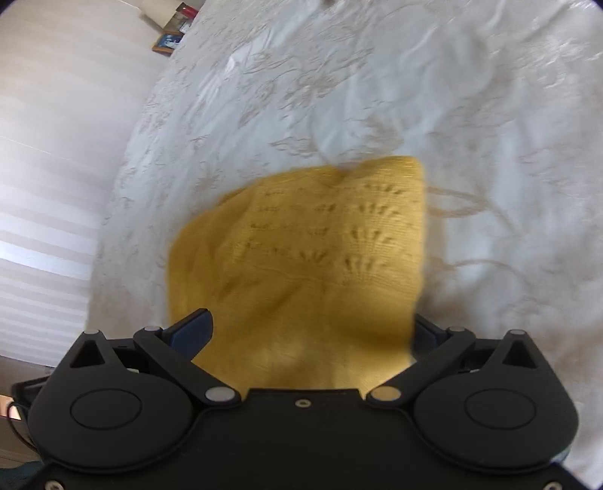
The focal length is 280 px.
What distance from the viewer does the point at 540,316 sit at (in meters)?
0.082

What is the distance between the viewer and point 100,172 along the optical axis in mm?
1105

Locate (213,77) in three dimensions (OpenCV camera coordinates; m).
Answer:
(-0.149, -0.279, 0.387)

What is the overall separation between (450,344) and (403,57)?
0.585 feet

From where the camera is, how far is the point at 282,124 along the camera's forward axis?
0.723 ft

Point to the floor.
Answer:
(14, 443)

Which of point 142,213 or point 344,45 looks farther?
point 142,213

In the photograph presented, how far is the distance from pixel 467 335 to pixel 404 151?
103mm

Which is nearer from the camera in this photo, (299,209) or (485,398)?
(485,398)

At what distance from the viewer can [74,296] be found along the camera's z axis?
1.046 m

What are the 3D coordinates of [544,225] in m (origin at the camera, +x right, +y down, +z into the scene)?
(0.104, -0.009, 0.087)

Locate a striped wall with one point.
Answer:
(45, 188)

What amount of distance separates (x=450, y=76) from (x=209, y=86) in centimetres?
38.4

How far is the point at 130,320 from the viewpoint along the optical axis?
0.373 metres

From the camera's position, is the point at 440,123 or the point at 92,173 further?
the point at 92,173

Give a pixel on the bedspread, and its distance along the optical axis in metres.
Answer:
(377, 94), 0.161 metres

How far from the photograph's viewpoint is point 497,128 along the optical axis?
0.345 feet

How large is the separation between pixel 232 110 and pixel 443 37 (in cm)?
24.3

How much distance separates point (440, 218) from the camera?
0.123 meters

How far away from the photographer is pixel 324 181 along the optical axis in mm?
160

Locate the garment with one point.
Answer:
(312,256)
